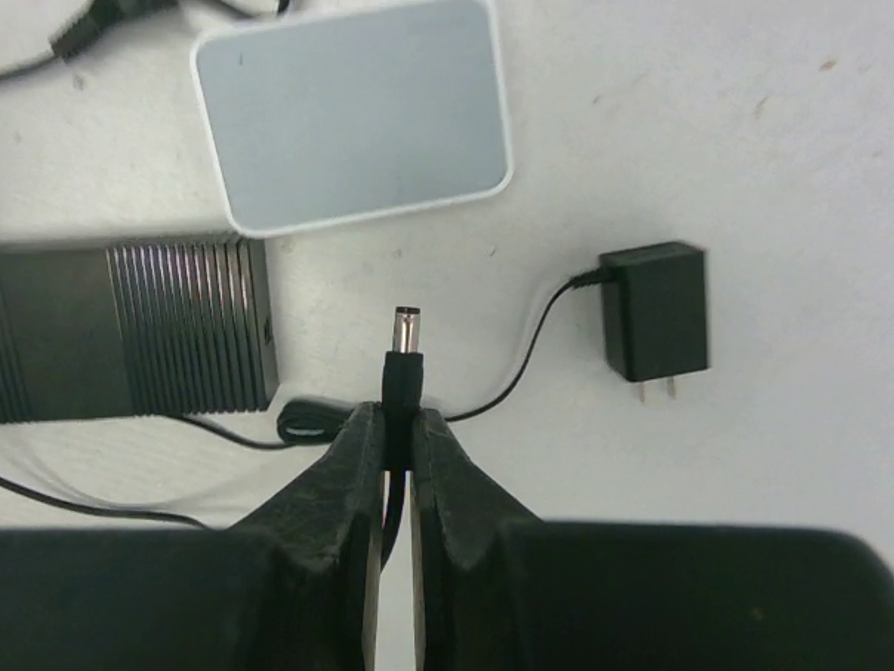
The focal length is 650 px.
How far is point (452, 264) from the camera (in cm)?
26.0
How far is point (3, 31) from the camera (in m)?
0.225
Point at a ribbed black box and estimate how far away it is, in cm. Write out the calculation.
Position in the image: (55, 329)
Endpoints: (57, 244), (67, 418)
Apparent size = √((67 − 57)² + (418 − 244)²) = 174 px
Real size ≈ 6.6 cm
Depth = focal length × real size ÷ apparent size = 650 × 6.6 ÷ 174 = 24.7 cm
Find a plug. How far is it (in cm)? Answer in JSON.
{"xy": [656, 273], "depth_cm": 23.7}
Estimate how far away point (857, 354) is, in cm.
28.4
